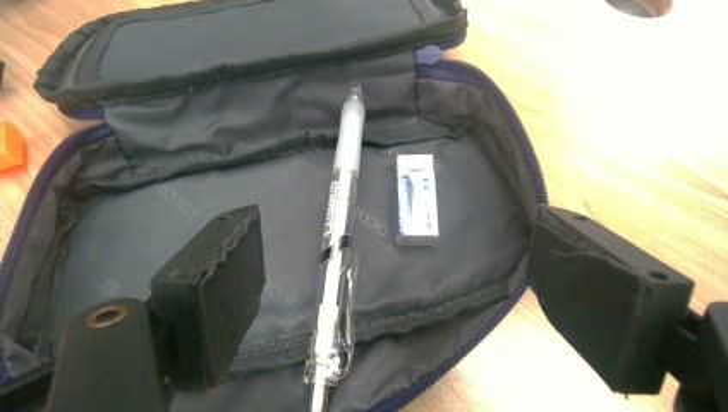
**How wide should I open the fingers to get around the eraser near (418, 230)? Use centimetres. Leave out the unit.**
1.7

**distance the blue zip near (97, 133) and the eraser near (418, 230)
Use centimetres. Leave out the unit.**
15.5

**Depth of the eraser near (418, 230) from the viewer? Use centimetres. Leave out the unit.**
15.7

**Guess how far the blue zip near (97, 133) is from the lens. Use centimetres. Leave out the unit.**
17.3

